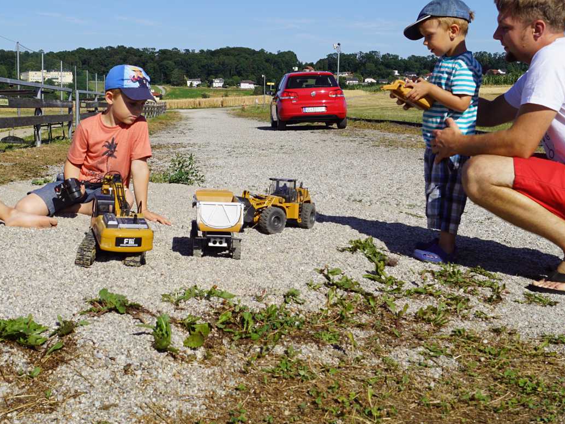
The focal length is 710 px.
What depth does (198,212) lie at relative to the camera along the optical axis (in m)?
4.44

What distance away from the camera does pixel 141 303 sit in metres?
3.63

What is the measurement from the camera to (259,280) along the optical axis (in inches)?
165

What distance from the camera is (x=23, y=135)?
20120mm

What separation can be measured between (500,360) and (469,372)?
0.67 ft

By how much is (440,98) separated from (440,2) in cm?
70

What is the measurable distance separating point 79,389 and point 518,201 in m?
2.80

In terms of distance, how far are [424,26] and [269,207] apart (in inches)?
68.5

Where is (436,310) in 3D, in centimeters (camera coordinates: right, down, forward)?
(82, 53, 391)

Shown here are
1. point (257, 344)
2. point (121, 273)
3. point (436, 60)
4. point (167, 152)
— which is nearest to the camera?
point (257, 344)

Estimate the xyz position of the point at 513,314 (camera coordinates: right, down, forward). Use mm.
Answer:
(1255, 552, 3977)

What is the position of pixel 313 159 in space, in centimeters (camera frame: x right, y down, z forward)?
(55, -93, 1247)

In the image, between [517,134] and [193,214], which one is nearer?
[517,134]

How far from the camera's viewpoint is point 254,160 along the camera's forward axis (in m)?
12.2

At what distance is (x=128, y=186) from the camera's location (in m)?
6.04

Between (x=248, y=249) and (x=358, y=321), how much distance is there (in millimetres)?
1431

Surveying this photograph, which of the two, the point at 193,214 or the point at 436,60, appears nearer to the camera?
the point at 436,60

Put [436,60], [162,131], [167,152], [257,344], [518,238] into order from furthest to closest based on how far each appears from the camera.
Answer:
[162,131] > [167,152] > [518,238] > [436,60] > [257,344]

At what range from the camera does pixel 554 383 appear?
3.05 metres

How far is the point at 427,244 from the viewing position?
16.9 feet

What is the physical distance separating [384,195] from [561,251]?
2.82 meters

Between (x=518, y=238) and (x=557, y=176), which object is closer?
(x=557, y=176)

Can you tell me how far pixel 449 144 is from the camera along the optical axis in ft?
14.9
